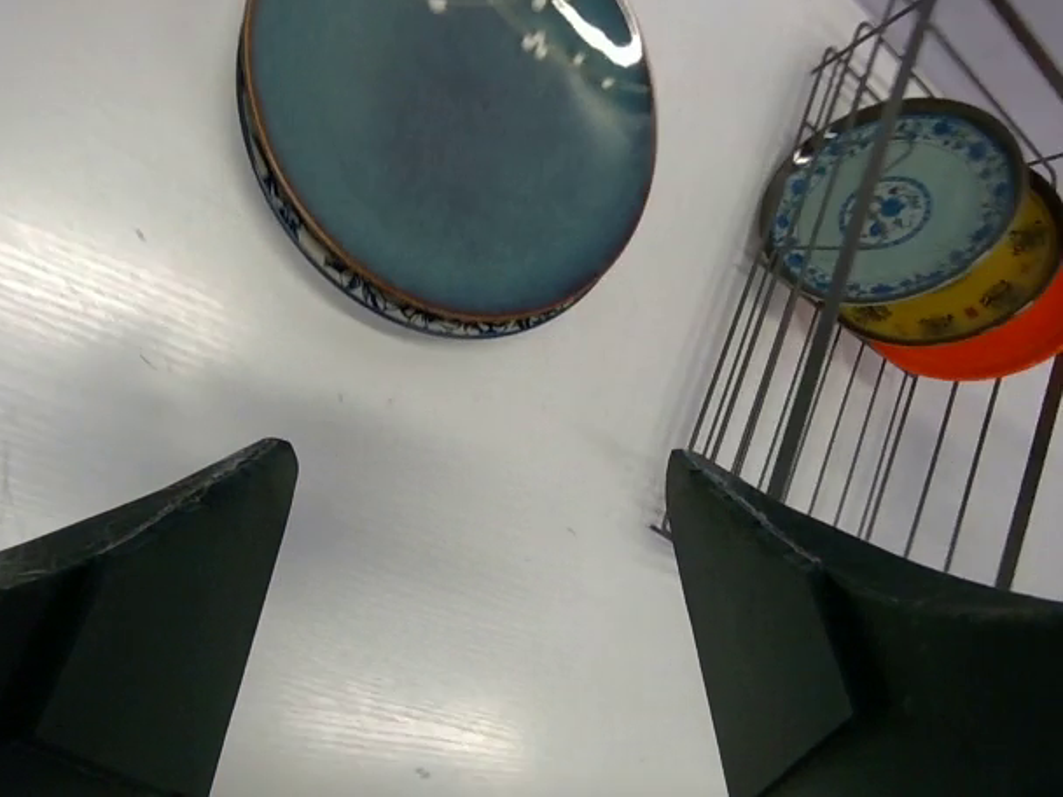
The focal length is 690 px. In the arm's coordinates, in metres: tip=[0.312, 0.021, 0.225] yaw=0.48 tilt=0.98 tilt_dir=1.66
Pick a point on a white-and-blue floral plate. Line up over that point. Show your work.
White-and-blue floral plate: at (897, 205)
Where the gripper would land: (281, 413)
Gap right in the image ~ 0.370 m
Gap up in the image ~ 0.133 m
Image right, in the arm's axes = (cos(yaw), sin(yaw)) = (cos(0.48), sin(0.48)) = (0.887, 0.462)
Image up, in the arm's axes = (-sin(yaw), cos(yaw)) = (-0.462, 0.887)
Move = gap right * image right + gap up * image up = 0.370 * (0.887, 0.462) + 0.133 * (-0.462, 0.887) = (0.267, 0.289) m
Goal = tip + move = (0.312, 0.021) + (0.267, 0.289) = (0.579, 0.310) m
Length of the move = sqrt(0.267**2 + 0.289**2) = 0.393 m
Lined up to begin with (within 0.02 m)? 0.393 >= 0.02, so no
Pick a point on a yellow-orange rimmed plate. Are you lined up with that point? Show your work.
Yellow-orange rimmed plate: at (999, 284)
Where the gripper would land: (281, 413)
Gap right in the image ~ 0.415 m
Gap up in the image ~ 0.080 m
Image right, in the arm's axes = (cos(yaw), sin(yaw)) = (cos(0.48), sin(0.48)) = (0.887, 0.462)
Image up, in the arm's axes = (-sin(yaw), cos(yaw)) = (-0.462, 0.887)
Move = gap right * image right + gap up * image up = 0.415 * (0.887, 0.462) + 0.080 * (-0.462, 0.887) = (0.331, 0.263) m
Goal = tip + move = (0.312, 0.021) + (0.331, 0.263) = (0.643, 0.284) m
Length of the move = sqrt(0.331**2 + 0.263**2) = 0.423 m
Lined up (within 0.02 m)? 0.423 >= 0.02, so no
